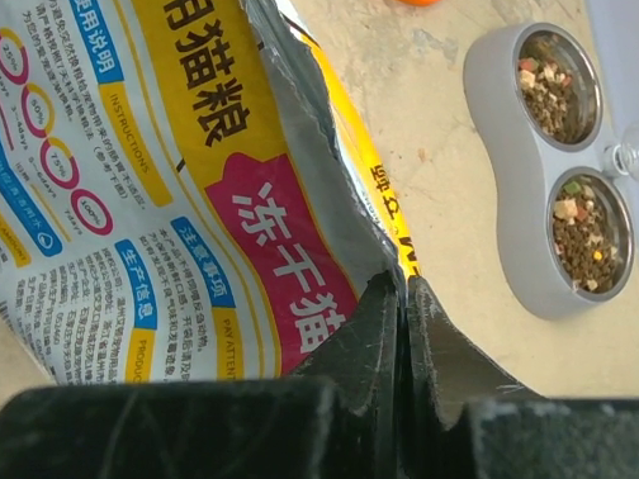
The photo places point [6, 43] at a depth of 8in.
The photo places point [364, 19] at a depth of 19in.
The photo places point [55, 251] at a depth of 9in.
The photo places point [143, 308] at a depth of 8in.
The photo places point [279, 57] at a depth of 5in.
